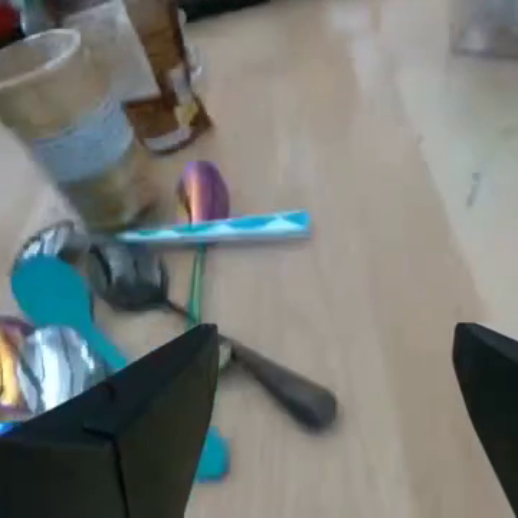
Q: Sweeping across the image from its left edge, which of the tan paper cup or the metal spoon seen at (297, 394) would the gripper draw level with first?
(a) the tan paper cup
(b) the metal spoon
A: a
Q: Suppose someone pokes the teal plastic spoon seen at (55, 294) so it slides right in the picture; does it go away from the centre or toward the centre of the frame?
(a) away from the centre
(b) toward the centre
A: b
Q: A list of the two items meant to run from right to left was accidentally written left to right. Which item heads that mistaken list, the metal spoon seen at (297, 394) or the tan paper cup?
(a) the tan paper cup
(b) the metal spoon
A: a
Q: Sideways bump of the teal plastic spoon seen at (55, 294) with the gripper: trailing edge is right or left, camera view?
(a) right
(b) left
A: a
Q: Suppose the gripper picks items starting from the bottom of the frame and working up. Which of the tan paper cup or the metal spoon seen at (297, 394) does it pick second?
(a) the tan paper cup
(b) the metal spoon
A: a
